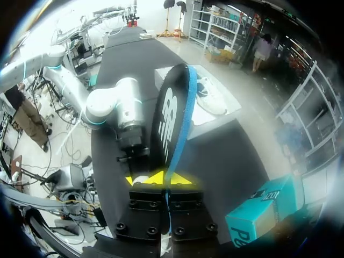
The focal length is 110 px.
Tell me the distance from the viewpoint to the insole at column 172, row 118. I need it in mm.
approx. 95 millimeters
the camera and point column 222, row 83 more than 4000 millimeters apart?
no
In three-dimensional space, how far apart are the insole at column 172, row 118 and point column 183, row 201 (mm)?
approx. 67 millimeters
